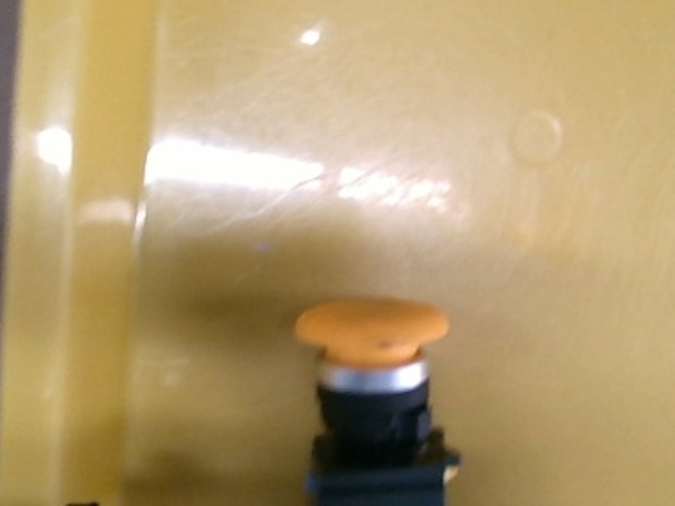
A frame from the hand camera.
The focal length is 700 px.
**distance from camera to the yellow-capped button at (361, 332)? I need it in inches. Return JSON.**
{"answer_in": 7}

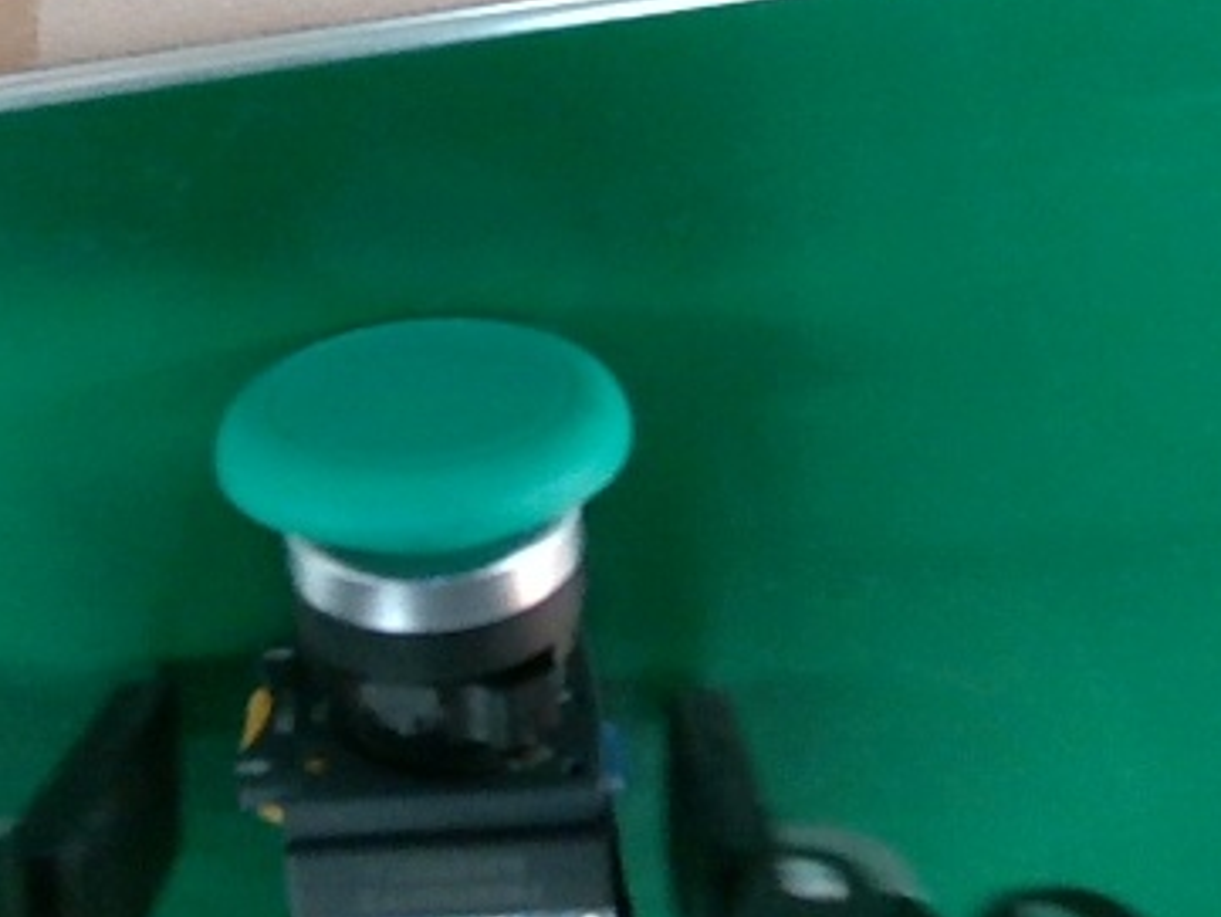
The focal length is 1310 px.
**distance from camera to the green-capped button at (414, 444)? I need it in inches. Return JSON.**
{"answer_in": 5}

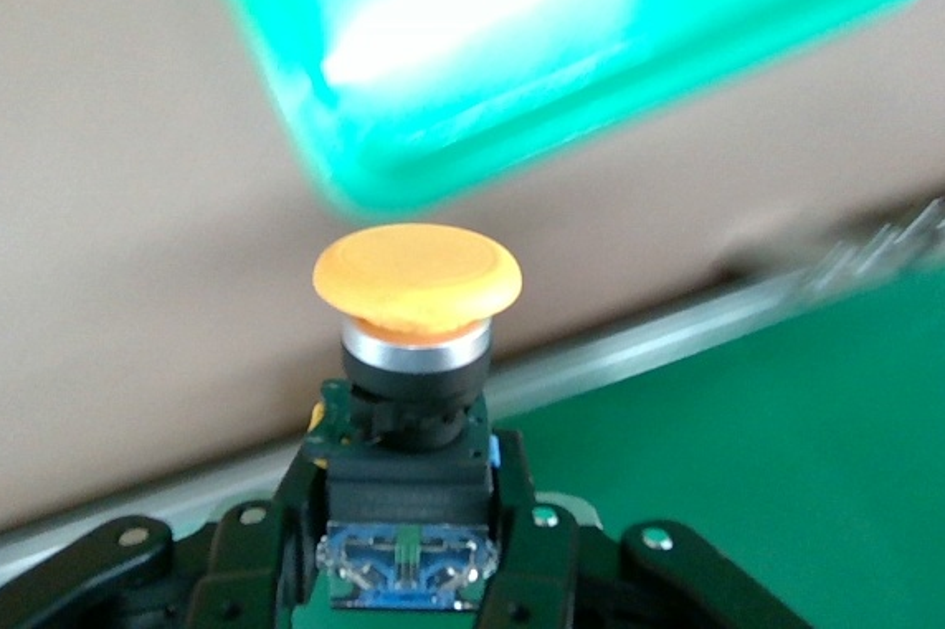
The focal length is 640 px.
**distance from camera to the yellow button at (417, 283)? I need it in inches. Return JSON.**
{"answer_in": 5}

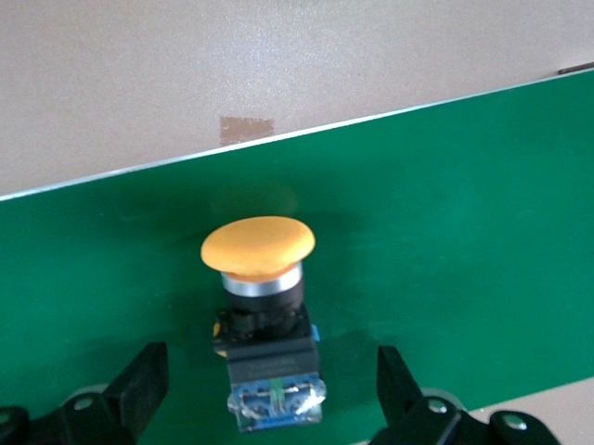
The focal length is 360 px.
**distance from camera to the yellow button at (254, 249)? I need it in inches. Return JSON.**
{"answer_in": 5}

